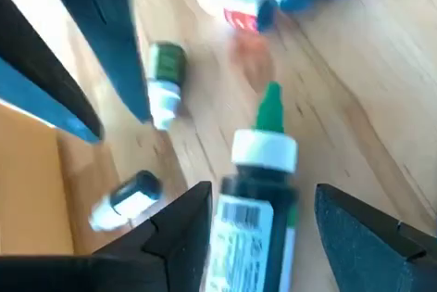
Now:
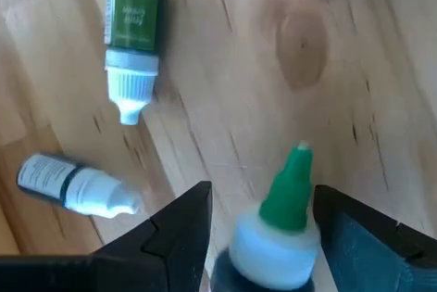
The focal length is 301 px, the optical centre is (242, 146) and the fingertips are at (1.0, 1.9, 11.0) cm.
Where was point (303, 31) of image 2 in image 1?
[258, 59]
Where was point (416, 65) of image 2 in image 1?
[327, 60]
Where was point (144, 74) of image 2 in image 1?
[172, 95]
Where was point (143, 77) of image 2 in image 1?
[172, 99]
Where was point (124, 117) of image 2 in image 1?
[159, 124]
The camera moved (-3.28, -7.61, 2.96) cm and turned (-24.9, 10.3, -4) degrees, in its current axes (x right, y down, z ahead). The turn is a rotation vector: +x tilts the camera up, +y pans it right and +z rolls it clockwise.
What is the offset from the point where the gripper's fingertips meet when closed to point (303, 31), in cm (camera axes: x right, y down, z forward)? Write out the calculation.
Match in image 1: (258, 59)
Lens distortion: small
Without the rotation = (258, 59) rotated by (24.9, -10.3, 4) degrees = (213, -117)
Disparity in y = -117 - 31 = -148 px
Pixels from centre = -117 - 146 = -263 px
Depth = (focal length · move down - pixels from centre · move ahead) / disparity = (301 · (-7.61) - (-263) · 2.96) / (-148) = (-2290.61 - (-778.48)) / (-148) = -1512.13 / (-148) = 10.2 cm
Right of the camera = (x - centre x) · depth / focal length = (303 - 242) · 10.2 / 301 = 2.1 cm
Down from the camera = (y - centre y) · depth / focal length = (31 - 146) · 10.2 / 301 = -3.9 cm
Offset = (right, down, depth) - fingertips = (2.1, -3.9, 10.2) - (1.0, 1.9, 11.0) = (1.1, -5.8, -0.8) cm
Between the fingers? no
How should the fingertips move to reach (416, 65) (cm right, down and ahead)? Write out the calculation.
Match in image 1: (327, 60)
Lens distortion: small
Without the rotation = (327, 60) rotated by (24.9, -10.3, 4) degrees = (296, -100)
Disparity in y = -100 - 65 = -165 px
Pixels from centre = -100 - 146 = -246 px
Depth = (focal length · move down - pixels from centre · move ahead) / disparity = (301 · (-7.61) - (-246) · 2.96) / (-165) = (-2290.61 - (-728.16)) / (-165) = -1562.45 / (-165) = 9.5 cm
Right of the camera = (x - centre x) · depth / focal length = (416 - 242) · 9.5 / 301 = 5.5 cm
Down from the camera = (y - centre y) · depth / focal length = (65 - 146) · 9.5 / 301 = -2.6 cm
Offset = (right, down, depth) - fingertips = (5.5, -2.6, 9.5) - (1.0, 1.9, 11.0) = (4.5, -4.5, -1.5) cm
Between the fingers? no
